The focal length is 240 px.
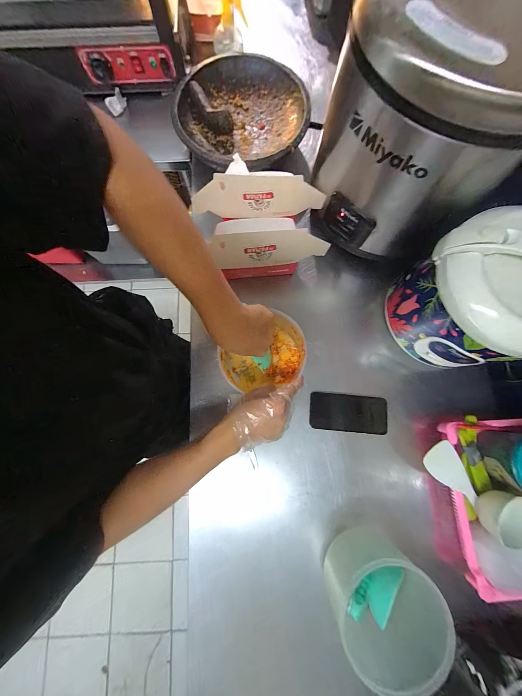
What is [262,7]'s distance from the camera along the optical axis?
78.7 centimetres

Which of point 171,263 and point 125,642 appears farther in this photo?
point 125,642

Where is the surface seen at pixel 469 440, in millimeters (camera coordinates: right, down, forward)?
(398, 176, 451)

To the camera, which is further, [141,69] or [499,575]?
[141,69]

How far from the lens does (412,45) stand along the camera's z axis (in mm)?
276

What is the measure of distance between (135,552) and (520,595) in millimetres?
1573

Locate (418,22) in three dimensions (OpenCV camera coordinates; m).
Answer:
(0.174, -0.359, 0.261)

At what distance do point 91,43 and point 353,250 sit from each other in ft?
2.71

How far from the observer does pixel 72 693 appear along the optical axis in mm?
1109

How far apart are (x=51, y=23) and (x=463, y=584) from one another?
1607mm

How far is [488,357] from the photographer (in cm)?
39.1

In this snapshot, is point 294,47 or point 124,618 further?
point 124,618

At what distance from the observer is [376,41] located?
302 millimetres

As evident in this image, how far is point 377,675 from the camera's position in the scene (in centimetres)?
35.6

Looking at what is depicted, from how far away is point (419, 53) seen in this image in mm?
276

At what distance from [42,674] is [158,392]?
181.6 centimetres

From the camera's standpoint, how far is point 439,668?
352mm

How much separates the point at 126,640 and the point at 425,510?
5.374 ft

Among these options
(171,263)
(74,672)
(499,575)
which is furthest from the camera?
(74,672)

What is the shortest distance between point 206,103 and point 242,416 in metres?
0.75

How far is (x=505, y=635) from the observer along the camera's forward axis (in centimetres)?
43.1

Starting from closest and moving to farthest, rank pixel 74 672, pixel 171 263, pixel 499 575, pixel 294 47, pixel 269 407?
pixel 171 263
pixel 269 407
pixel 499 575
pixel 294 47
pixel 74 672

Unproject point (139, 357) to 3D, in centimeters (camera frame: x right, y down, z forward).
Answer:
(-23.2, 1.7, 45.1)
